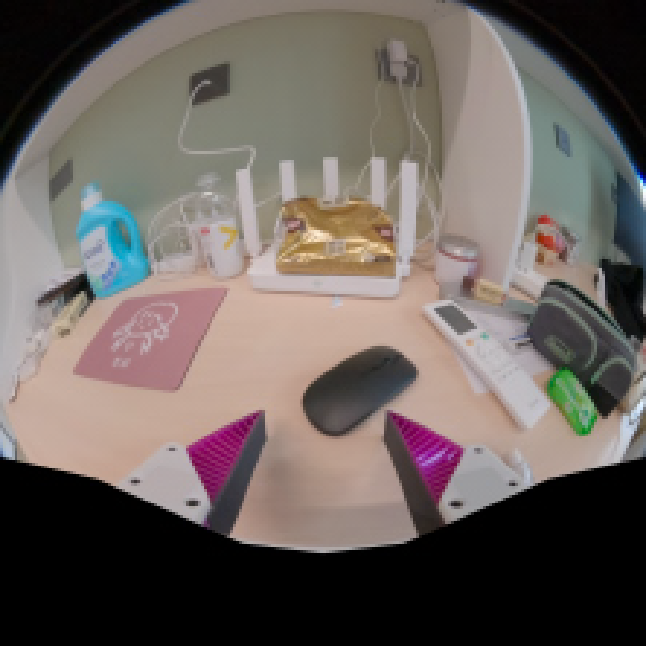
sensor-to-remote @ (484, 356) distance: 22.1cm.
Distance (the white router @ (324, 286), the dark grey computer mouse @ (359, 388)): 17.2cm.
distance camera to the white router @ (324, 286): 34.3cm.
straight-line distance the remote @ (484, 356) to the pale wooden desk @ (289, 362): 20.5cm.
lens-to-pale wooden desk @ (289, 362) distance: 26.3cm.
